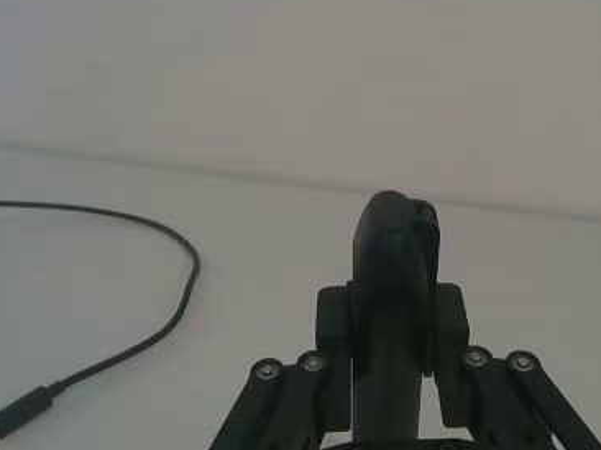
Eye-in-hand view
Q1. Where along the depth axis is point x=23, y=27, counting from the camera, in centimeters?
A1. About 61.3 centimeters.

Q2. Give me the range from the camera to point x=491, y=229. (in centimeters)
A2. About 48.7 centimeters.

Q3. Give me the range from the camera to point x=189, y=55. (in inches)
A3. About 22.6 inches.

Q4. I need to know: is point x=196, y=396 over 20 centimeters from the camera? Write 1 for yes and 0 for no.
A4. 1

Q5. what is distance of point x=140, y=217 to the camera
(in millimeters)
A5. About 517 millimeters.

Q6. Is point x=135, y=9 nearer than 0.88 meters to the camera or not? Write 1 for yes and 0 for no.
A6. 1

